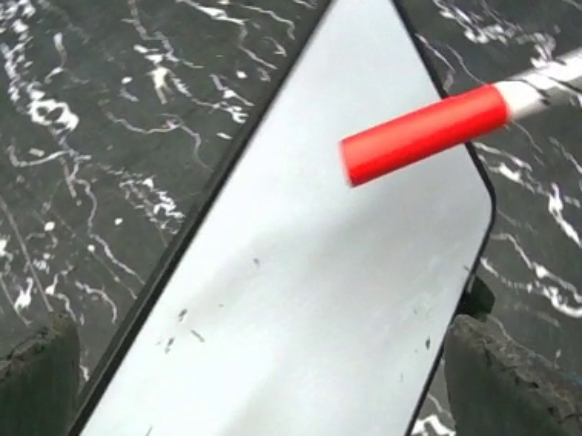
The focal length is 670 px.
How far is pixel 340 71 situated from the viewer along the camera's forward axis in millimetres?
307

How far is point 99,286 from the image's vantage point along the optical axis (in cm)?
44.3

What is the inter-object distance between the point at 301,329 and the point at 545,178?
276 millimetres

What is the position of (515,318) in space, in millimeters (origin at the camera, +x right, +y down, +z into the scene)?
(148, 67, 439)

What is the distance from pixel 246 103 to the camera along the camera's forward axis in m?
0.52

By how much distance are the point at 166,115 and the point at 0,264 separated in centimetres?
16.3

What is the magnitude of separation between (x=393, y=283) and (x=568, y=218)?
0.19 meters

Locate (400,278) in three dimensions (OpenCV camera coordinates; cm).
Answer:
(5.8, 3.3, 35.7)

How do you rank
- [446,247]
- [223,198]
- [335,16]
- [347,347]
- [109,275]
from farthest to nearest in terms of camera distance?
[109,275] → [446,247] → [347,347] → [335,16] → [223,198]

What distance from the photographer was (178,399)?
246mm

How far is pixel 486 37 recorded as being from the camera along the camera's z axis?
553 mm

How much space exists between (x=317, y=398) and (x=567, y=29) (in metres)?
0.41

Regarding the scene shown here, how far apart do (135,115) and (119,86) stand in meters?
0.03

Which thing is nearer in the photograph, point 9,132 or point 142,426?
point 142,426

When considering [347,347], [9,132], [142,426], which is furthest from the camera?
[9,132]

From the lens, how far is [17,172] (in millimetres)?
483

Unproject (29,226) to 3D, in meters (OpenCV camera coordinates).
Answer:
(-0.184, 0.006, 0.462)

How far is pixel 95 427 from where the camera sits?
220 mm

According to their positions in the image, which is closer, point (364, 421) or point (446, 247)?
point (364, 421)

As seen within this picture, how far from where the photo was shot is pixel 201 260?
0.825 feet

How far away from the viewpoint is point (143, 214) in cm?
46.9

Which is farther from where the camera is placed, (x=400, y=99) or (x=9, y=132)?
(x=9, y=132)

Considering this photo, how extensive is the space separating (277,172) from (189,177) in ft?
0.71
